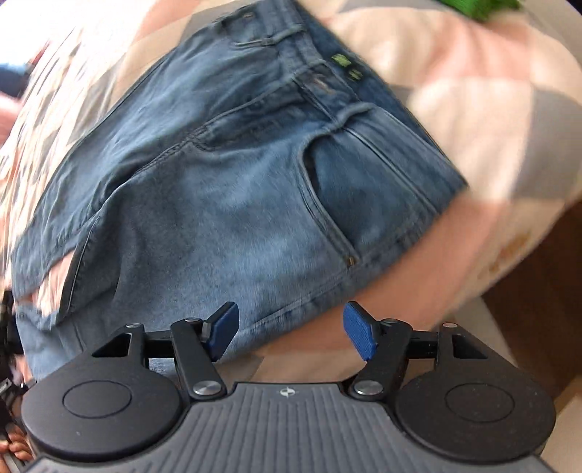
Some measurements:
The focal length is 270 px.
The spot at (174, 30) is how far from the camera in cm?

That's 29.9 cm.

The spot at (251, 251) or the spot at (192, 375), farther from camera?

the spot at (251, 251)

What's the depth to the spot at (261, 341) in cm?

I'd estimate 19.5 cm.

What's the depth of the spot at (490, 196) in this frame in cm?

Its depth is about 16.6 cm.

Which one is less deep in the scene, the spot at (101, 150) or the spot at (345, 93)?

The spot at (345, 93) is closer.

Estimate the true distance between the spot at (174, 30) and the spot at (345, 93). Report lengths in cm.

Straight line: 31.8 cm.

